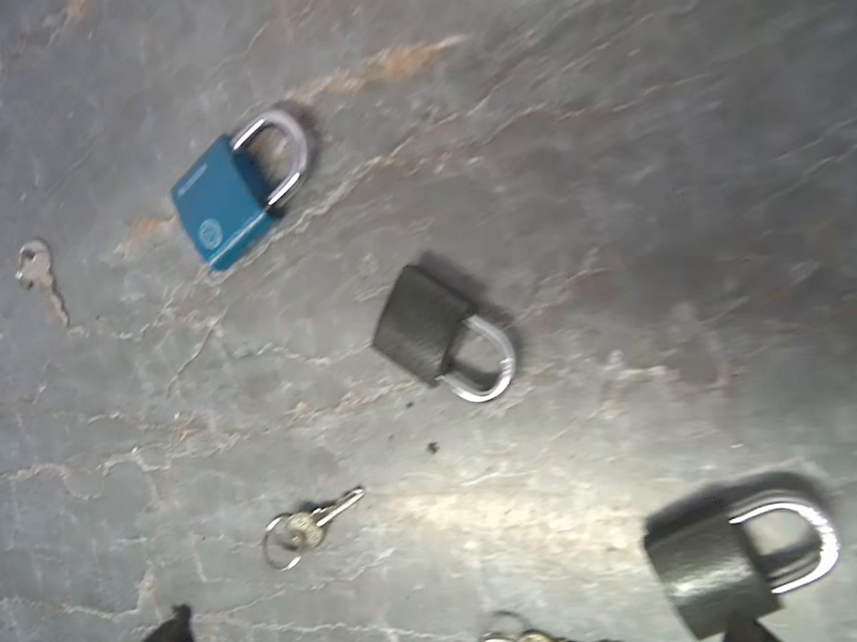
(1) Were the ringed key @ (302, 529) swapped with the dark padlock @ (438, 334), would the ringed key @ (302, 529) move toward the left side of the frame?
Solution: No.
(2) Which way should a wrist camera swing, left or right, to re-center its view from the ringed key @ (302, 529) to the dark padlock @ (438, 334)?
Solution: Right.
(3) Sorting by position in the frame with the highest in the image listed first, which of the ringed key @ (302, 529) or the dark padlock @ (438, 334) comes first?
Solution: The dark padlock.
